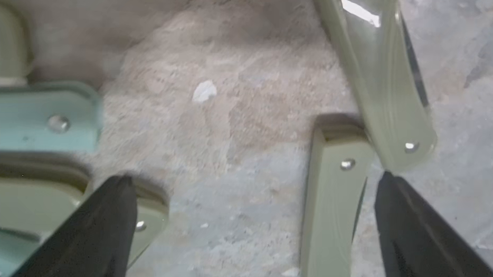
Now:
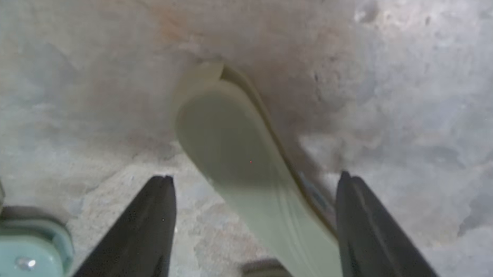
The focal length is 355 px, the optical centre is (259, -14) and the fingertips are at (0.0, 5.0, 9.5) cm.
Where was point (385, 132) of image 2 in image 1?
out of view
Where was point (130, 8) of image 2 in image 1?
out of view
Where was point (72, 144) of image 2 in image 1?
out of view
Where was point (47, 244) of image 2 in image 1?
[85, 102]
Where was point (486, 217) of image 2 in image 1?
[488, 67]
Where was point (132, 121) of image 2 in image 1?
out of view
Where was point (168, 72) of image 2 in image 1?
out of view
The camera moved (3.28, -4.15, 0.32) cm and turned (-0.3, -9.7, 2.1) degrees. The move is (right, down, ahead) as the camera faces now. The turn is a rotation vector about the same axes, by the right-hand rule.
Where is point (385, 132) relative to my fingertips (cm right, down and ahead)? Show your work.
Match in image 1: out of view, so can't triangulate
Estimated depth ~ 9.2 cm
Right of the camera ~ 3.3 cm
Down from the camera ~ 3.5 cm
From the fingertips = (right, down, depth) - fingertips = (3.3, 3.5, 9.2) - (0.0, 5.0, 9.5) = (3.3, -1.5, -0.3) cm
Between the fingers? maybe
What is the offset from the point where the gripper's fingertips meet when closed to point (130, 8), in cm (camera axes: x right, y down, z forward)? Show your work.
Match in image 1: out of view, so can't triangulate
Estimated depth ~ 8.0 cm
Right of the camera = (x - centre x) * depth / focal length = (130 - 259) * 8.0 / 355 = -2.9 cm
Down from the camera = (y - centre y) * depth / focal length = (8 - (-14)) * 8.0 / 355 = 0.5 cm
From the fingertips = (right, down, depth) - fingertips = (-2.9, 0.5, 8.0) - (0.0, 5.0, 9.5) = (-2.9, -4.5, -1.5) cm
Between the fingers? no
